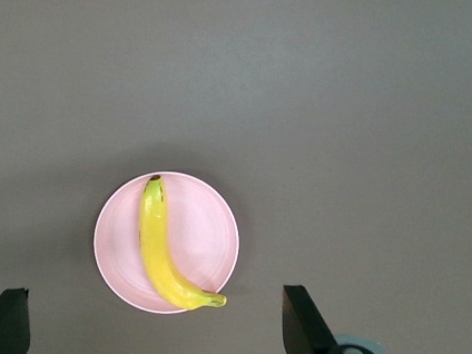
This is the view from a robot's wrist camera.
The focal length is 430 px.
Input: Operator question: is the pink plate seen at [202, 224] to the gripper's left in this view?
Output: No
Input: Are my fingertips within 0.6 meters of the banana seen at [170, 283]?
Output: Yes
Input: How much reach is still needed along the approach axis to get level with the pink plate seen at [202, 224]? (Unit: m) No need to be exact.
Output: 0.43
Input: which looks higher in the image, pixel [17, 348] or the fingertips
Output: The fingertips
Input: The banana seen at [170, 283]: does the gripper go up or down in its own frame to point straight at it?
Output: down
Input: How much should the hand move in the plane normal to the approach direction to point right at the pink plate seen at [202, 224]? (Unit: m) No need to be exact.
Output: 0.04 to the right / 0.11 down
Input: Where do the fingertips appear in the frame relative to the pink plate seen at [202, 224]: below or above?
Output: Below
